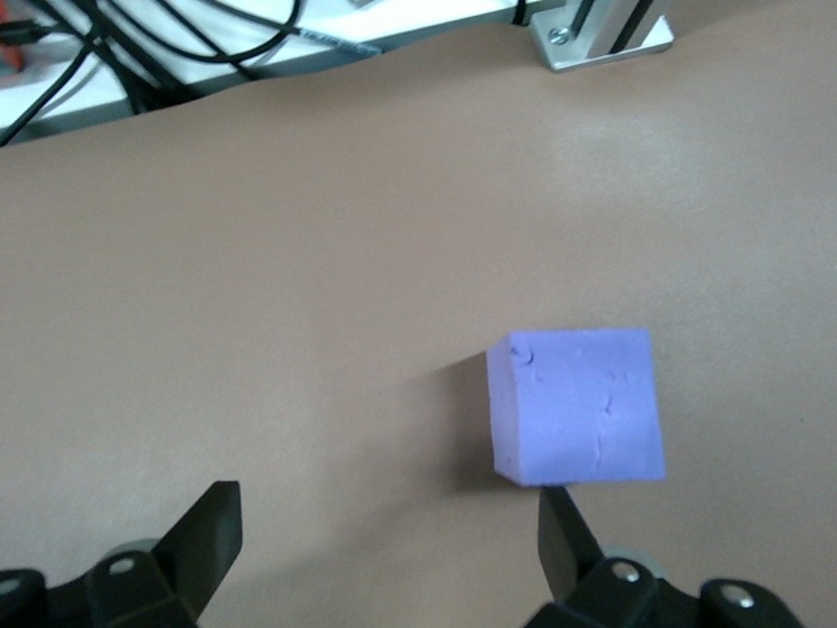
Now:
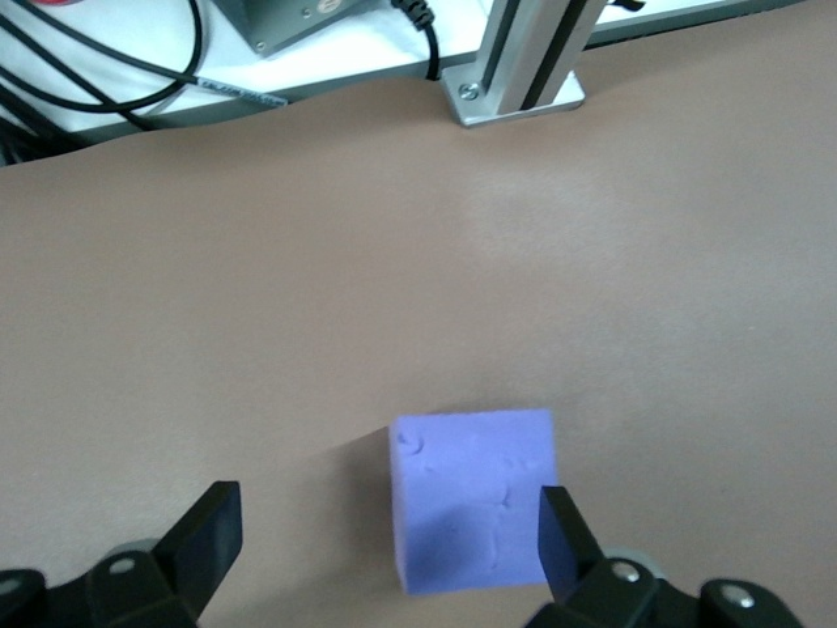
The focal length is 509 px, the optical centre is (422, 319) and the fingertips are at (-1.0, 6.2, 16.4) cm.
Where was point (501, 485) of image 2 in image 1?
[604, 394]
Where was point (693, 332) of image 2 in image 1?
[776, 271]
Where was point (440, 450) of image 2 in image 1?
[549, 362]
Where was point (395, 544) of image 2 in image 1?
[495, 451]
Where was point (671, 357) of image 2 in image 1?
[754, 294]
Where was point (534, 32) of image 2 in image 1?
out of view
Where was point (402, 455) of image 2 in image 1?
[515, 366]
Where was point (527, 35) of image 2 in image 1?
out of view
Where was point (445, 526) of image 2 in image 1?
[554, 427]
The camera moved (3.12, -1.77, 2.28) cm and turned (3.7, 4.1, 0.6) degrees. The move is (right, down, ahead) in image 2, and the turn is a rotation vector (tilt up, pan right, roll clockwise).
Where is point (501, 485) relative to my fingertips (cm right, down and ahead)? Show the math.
In image 1: (604, 394)
Lens distortion: small
With the camera's turn undone = (604, 394) rotated by (-3.7, -4.1, -0.6) degrees = (567, 424)
Disparity in x = 567 - 501 = 66 px
Pixels from centre = 567 - 422 = 145 px
Depth = (focal length × move right - pixels from centre × move ahead) / disparity = (509 × 3.12 - 145 × 2.28) / 66 = (1588.08 - 330.6) / 66 = 1257.48 / 66 = 19.1 cm
Right of the camera = (x - centre x) × depth / focal length = (501 - 422) × 19.1 / 509 = 3.0 cm
Down from the camera = (y - centre y) × depth / focal length = (485 - 319) × 19.1 / 509 = 6.2 cm
From the fingertips = (right, down, depth) - fingertips = (3.0, 6.2, 19.1) - (-1.0, 6.2, 16.4) = (4.0, 0.0, 2.7) cm
Between the fingers? no
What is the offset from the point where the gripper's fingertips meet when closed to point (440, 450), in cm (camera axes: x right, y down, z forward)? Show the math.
In image 1: (549, 362)
Lens distortion: small
With the camera's turn undone = (549, 362) rotated by (-3.7, -4.1, -0.6) degrees = (512, 393)
Disparity in x = 512 - 440 = 72 px
Pixels from centre = 512 - 422 = 90 px
Depth = (focal length × move right - pixels from centre × move ahead) / disparity = (509 × 3.12 - 90 × 2.28) / 72 = (1588.08 - 205.2) / 72 = 1382.88 / 72 = 19.2 cm
Right of the camera = (x - centre x) × depth / focal length = (440 - 422) × 19.2 / 509 = 0.7 cm
Down from the camera = (y - centre y) × depth / focal length = (450 - 319) × 19.2 / 509 = 4.9 cm
From the fingertips = (right, down, depth) - fingertips = (0.7, 4.9, 19.2) - (-1.0, 6.2, 16.4) = (1.7, -1.3, 2.8) cm
Between the fingers? no
